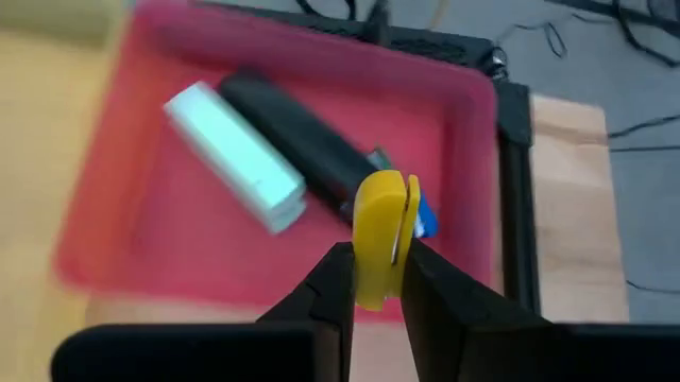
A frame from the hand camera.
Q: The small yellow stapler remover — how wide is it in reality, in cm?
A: Around 1.5 centimeters
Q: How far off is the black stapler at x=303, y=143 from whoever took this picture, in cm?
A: Around 24.8 centimeters
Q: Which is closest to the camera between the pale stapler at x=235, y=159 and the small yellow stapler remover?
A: The small yellow stapler remover
